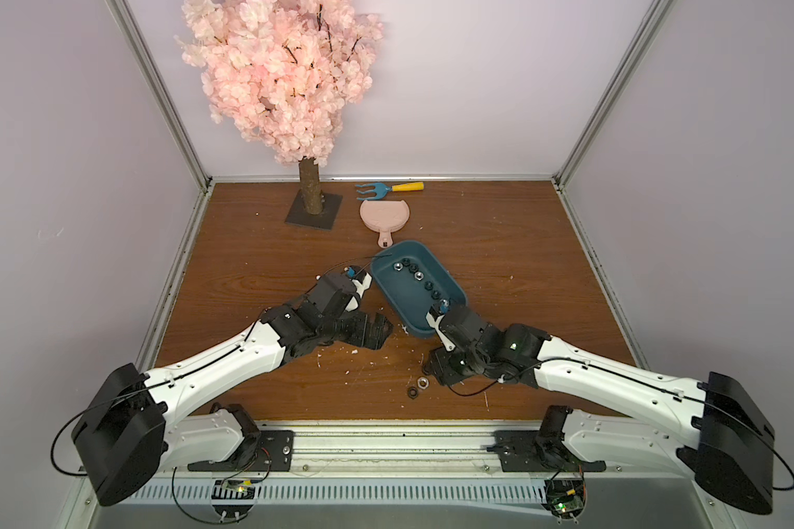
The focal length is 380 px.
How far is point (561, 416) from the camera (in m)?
0.66
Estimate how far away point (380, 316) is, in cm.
71.7
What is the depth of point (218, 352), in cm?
50.7
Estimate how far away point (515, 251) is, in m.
1.06
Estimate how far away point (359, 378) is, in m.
0.84
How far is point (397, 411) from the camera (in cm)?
79.7
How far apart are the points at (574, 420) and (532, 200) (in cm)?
70.2
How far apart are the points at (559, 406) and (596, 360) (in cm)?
23.4
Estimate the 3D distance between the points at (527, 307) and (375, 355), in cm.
40.6
